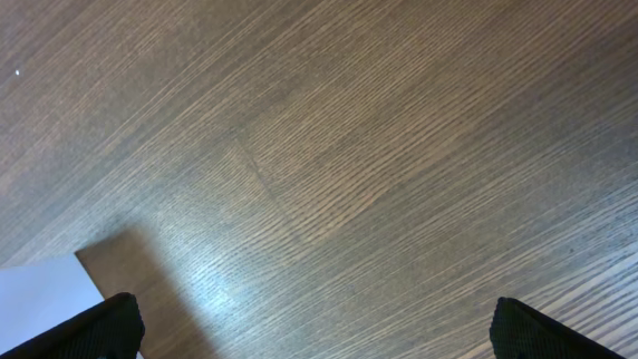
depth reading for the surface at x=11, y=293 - 247 mm
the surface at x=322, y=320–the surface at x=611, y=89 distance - 248 mm
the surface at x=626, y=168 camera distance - 228 mm
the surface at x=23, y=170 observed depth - 322 mm
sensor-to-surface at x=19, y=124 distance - 323 mm
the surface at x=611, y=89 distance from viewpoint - 229 mm
